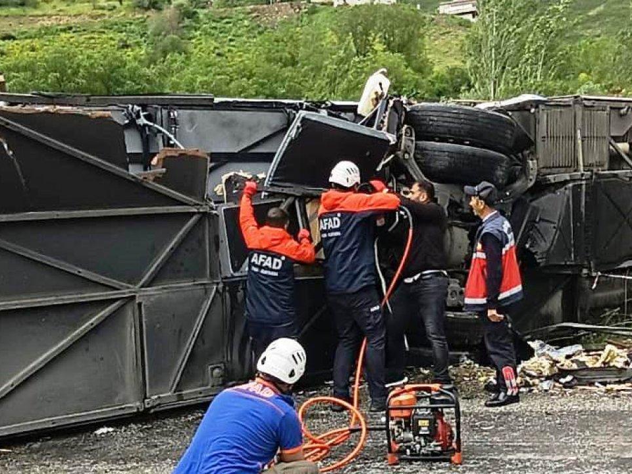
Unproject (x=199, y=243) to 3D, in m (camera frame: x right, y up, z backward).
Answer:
(-0.89, -0.05, -6.60)

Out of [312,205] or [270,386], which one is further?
[312,205]

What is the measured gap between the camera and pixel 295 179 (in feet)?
22.4

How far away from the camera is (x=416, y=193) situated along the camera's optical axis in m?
6.75

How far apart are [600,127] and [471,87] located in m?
25.0

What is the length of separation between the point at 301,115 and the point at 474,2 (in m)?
28.1

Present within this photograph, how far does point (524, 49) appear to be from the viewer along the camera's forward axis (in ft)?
101

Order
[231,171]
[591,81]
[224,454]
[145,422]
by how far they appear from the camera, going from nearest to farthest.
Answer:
1. [224,454]
2. [145,422]
3. [231,171]
4. [591,81]

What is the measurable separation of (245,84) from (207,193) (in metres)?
26.2

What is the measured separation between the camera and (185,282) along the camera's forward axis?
256 inches

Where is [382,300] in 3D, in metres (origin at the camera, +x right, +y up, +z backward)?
(0.52, -0.50, -6.68)

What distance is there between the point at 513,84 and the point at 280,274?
25462mm

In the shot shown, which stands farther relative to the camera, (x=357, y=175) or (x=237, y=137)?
(x=237, y=137)

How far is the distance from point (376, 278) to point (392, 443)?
1.63 m

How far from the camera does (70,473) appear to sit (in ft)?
17.8

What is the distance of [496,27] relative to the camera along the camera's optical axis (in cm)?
3058

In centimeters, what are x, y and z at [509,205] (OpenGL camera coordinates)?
(181, 29, -791)

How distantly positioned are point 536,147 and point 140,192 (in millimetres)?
3847

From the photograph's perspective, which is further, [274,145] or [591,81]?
[591,81]

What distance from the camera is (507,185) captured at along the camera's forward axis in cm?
795

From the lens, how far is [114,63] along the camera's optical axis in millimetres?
32015

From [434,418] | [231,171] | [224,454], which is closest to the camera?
[224,454]

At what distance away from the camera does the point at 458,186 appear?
7674 mm
